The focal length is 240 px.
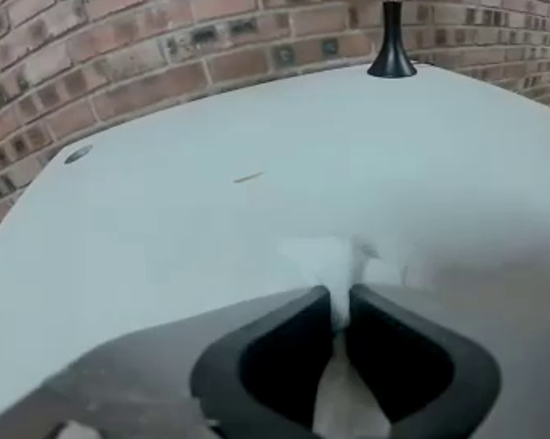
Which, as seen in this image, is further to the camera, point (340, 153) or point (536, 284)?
point (340, 153)

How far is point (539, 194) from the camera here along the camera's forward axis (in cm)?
11.4

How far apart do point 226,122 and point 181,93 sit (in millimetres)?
194

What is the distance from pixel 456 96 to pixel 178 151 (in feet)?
1.247

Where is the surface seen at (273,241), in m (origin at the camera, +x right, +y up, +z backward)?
(-0.001, -0.014, -0.158)

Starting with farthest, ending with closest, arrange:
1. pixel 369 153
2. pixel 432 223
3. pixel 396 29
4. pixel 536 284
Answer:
pixel 396 29 → pixel 369 153 → pixel 432 223 → pixel 536 284

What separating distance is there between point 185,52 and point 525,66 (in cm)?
113.1

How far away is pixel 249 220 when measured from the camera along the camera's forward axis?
0.176m

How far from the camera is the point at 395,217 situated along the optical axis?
0.144 metres

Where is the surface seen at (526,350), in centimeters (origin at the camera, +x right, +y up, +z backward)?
(10.4, -6.7, -7.0)

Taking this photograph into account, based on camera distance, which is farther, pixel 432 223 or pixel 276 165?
pixel 276 165

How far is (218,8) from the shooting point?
33.4 centimetres

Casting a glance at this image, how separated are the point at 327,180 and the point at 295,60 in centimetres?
37.0

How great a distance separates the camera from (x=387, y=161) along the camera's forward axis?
0.608 feet

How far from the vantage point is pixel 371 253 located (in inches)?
5.15

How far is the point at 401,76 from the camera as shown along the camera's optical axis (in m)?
0.336

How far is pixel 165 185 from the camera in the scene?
236 millimetres

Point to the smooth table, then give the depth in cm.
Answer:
[181,202], 21.0 cm
